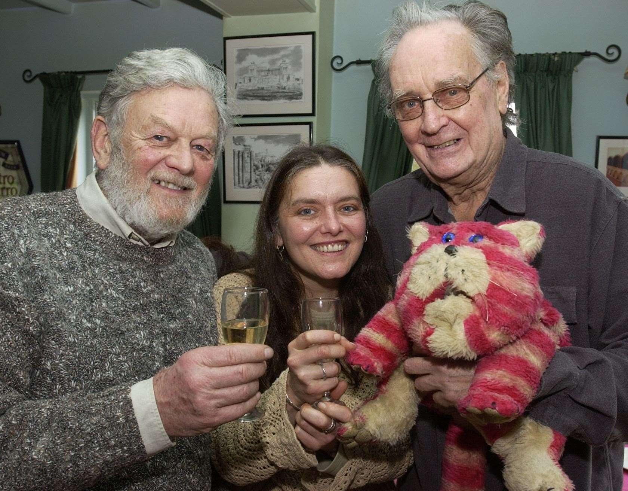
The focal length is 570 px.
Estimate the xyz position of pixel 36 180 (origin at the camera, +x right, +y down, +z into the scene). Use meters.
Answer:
(-2.98, -0.70, 6.11)

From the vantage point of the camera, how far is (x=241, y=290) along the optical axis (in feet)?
3.95

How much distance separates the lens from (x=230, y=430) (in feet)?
5.28

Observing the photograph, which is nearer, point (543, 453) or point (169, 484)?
point (543, 453)

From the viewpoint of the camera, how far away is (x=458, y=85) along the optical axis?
152 cm

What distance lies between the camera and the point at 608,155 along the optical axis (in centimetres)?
451

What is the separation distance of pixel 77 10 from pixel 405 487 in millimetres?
5915

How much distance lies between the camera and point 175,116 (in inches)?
57.1

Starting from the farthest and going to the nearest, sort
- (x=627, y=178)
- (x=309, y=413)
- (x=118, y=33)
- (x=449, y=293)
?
(x=118, y=33) → (x=627, y=178) → (x=309, y=413) → (x=449, y=293)

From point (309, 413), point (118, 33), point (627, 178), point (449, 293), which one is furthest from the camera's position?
point (118, 33)

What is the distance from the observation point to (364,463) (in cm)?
158

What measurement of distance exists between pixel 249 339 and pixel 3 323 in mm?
497

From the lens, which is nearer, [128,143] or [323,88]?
[128,143]

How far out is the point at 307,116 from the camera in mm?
4512

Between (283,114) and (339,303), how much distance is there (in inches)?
134

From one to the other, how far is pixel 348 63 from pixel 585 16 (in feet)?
6.19

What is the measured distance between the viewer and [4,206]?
1.31 metres

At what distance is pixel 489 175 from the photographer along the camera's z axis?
161cm

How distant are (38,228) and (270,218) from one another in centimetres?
79

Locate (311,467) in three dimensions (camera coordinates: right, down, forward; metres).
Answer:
(-0.01, 0.60, 1.55)

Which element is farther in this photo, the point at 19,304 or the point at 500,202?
the point at 500,202

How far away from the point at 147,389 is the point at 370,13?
4345 mm

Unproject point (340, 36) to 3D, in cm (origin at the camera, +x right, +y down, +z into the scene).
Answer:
(23, -179, 486)
